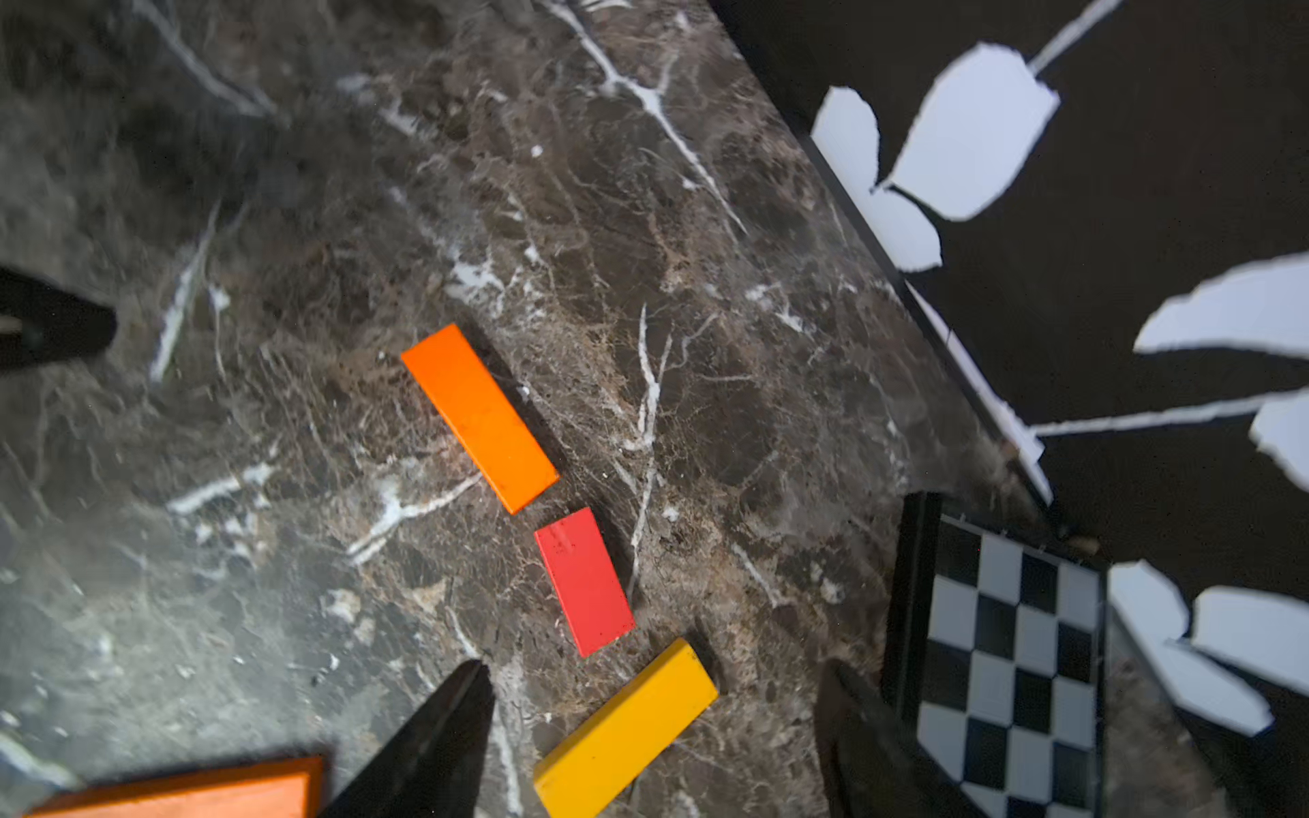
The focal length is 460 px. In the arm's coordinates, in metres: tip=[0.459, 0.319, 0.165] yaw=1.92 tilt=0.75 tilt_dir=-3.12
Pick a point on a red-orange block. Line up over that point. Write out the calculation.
Red-orange block: at (575, 555)
Where the gripper would land: (569, 600)
Gap right in the image ≈ 0.002 m
Gap up in the image ≈ 0.020 m
Image right, in the arm's axes = (cos(yaw), sin(yaw)) = (cos(1.92), sin(1.92)) = (-0.342, 0.940)
Image up, in the arm's axes = (-sin(yaw), cos(yaw)) = (-0.940, -0.342)
Move = gap right · image right + gap up · image up = 0.002 · (-0.342, 0.940) + 0.020 · (-0.940, -0.342) = (-0.019, -0.005) m
Goal = tip + move = (0.459, 0.319) + (-0.019, -0.005) = (0.440, 0.314) m
Distance to move = √((-0.019)² + (-0.005)²) = 0.01965 m
Lined up already (within 0.02 m)? 0.01965 < 0.02, so yes
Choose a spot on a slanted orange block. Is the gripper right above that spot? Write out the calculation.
Slanted orange block: at (443, 362)
Where the gripper would land: (569, 600)
Gap right in the image ≈ -0.065 m
Gap up in the image ≈ 0.104 m
Image right, in the arm's axes = (cos(yaw), sin(yaw)) = (cos(1.92), sin(1.92)) = (-0.342, 0.940)
Image up, in the arm's axes = (-sin(yaw), cos(yaw)) = (-0.940, -0.342)
Move = gap right · image right + gap up · image up = -0.065 · (-0.342, 0.940) + 0.104 · (-0.940, -0.342) = (-0.076, -0.097) m
Goal = tip + move = (0.459, 0.319) + (-0.076, -0.097) = (0.383, 0.222) m
Distance to move = √((-0.076)² + (-0.097)²) = 0.123 m
Lined up (within 0.02 m)? 0.123 ≥ 0.02, so no
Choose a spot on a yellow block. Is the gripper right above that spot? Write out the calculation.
Yellow block: at (611, 748)
Where the gripper would land: (569, 600)
Gap right in the image ≈ 0.023 m
Gap up in the image ≈ -0.063 m
Image right, in the arm's axes = (cos(yaw), sin(yaw)) = (cos(1.92), sin(1.92)) = (-0.342, 0.940)
Image up, in the arm's axes = (-sin(yaw), cos(yaw)) = (-0.940, -0.342)
Move = gap right · image right + gap up · image up = 0.023 · (-0.342, 0.940) + (-0.063) · (-0.940, -0.342) = (0.051, 0.043) m
Goal = tip + move = (0.459, 0.319) + (0.051, 0.043) = (0.510, 0.362) m
Distance to move = √(0.051² + 0.043²) = 0.067 m
Lined up (within 0.02 m)? 0.067 ≥ 0.02, so no
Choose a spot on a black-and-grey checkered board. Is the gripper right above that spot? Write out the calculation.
Black-and-grey checkered board: at (1006, 711)
Where the gripper would land: (569, 600)
Gap right in the image ≈ 0.252 m
Gap up in the image ≈ -0.062 m
Image right, in the arm's axes = (cos(yaw), sin(yaw)) = (cos(1.92), sin(1.92)) = (-0.342, 0.940)
Image up, in the arm's axes = (-sin(yaw), cos(yaw)) = (-0.940, -0.342)
Move = gap right · image right + gap up · image up = 0.252 · (-0.342, 0.940) + (-0.062) · (-0.940, -0.342) = (-0.028, 0.258) m
Goal = tip + move = (0.459, 0.319) + (-0.028, 0.258) = (0.431, 0.577) m
Distance to move = √((-0.028)² + 0.258²) = 0.260 m
Lined up (within 0.02 m)? 0.260 ≥ 0.02, so no
